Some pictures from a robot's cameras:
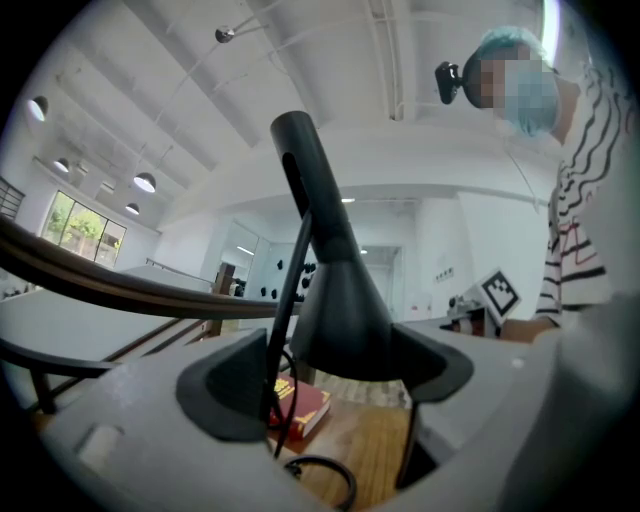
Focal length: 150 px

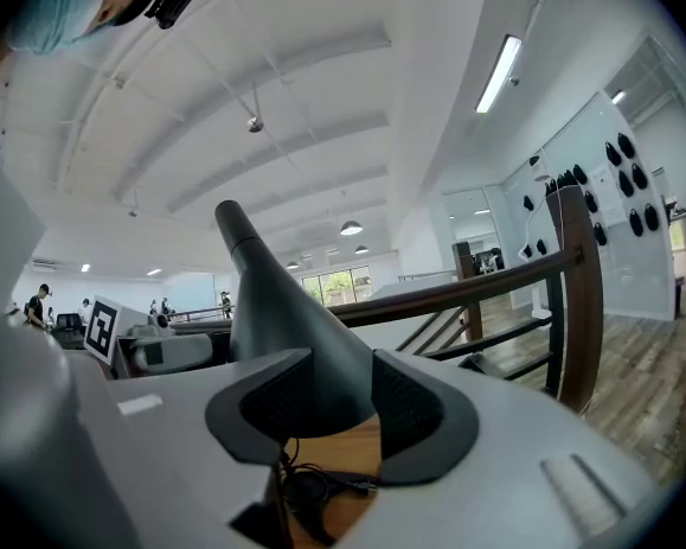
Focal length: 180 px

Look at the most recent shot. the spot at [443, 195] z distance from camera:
3.0m.
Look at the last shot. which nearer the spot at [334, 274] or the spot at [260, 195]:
The spot at [260, 195].
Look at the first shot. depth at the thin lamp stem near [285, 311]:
0.1m.
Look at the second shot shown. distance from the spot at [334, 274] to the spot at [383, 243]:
2.3m.
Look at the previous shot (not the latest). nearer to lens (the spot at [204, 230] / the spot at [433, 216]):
The spot at [433, 216].
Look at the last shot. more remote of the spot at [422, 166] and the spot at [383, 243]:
The spot at [383, 243].
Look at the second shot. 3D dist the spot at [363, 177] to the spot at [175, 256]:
5.8m.
